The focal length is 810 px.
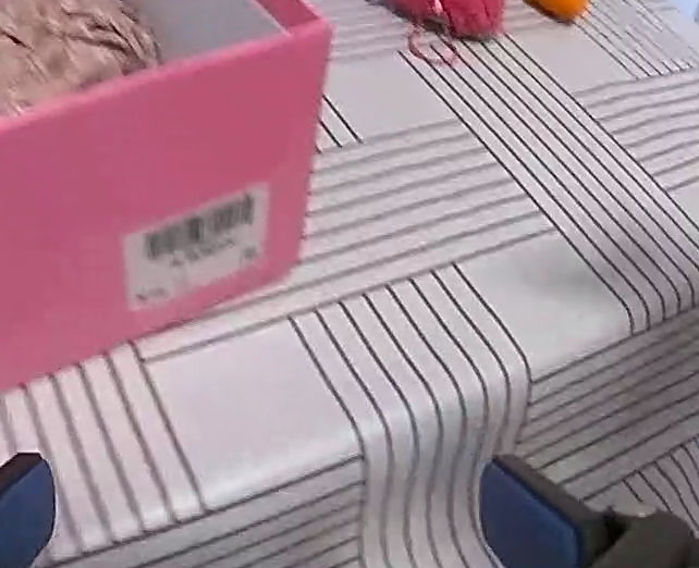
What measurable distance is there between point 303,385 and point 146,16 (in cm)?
18.4

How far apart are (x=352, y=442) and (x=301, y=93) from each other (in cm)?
11.3

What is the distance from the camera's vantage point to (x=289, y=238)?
11.09 inches

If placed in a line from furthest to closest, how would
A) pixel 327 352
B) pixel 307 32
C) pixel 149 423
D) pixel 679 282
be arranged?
pixel 679 282 → pixel 327 352 → pixel 149 423 → pixel 307 32

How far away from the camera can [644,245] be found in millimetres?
343

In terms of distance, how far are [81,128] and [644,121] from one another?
1.026ft

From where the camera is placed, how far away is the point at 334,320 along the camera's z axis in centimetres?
29.4

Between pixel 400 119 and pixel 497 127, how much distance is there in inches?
1.87

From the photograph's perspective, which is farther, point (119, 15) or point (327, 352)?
point (119, 15)

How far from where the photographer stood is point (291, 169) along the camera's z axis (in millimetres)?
255

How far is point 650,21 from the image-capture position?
481mm

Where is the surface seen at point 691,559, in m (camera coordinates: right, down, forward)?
(0.043, 0.034, 0.091)

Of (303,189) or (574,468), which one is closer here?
(303,189)

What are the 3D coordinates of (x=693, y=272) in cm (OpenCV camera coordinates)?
(15.2, -0.5, 33.7)

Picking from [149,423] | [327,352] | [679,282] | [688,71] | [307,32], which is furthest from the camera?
[688,71]

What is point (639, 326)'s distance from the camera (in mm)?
318

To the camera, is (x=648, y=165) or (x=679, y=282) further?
(x=648, y=165)

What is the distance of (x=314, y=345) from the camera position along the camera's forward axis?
286mm

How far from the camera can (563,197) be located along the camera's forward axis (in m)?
0.356

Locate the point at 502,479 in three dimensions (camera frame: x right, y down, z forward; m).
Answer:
(0.028, 0.035, 0.141)

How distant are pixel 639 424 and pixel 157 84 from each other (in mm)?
259

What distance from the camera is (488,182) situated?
1.167 ft

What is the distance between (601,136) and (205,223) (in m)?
0.229
